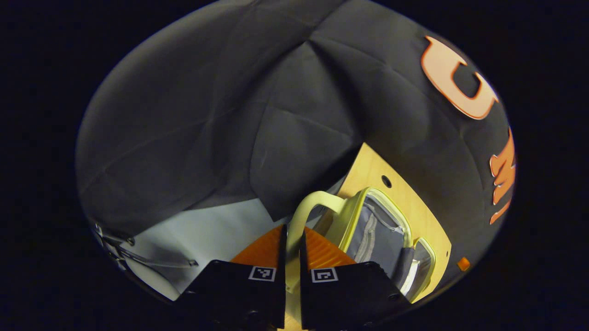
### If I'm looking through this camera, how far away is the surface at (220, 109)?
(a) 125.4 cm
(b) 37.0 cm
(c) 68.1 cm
b

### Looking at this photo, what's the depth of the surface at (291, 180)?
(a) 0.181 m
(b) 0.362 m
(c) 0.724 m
c

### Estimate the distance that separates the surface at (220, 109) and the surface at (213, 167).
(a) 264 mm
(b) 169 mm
a

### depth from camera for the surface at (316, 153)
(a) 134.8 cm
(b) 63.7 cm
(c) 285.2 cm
b

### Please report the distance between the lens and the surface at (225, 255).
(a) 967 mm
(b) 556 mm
b

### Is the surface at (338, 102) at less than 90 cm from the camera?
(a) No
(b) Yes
b

